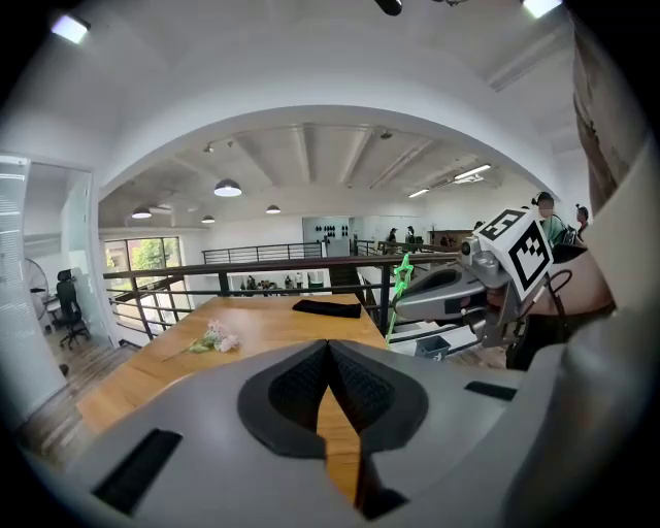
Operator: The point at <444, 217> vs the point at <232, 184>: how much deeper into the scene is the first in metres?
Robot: The point at <444, 217> is farther by 3.08 m.
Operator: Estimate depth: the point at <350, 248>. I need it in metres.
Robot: Looks like 7.04 m.
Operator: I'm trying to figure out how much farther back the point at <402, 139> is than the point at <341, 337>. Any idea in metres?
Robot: The point at <402, 139> is farther by 2.38 m.
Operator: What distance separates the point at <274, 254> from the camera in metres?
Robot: About 6.68 m from the camera.
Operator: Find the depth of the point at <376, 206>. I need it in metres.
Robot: 6.36 m, roughly.
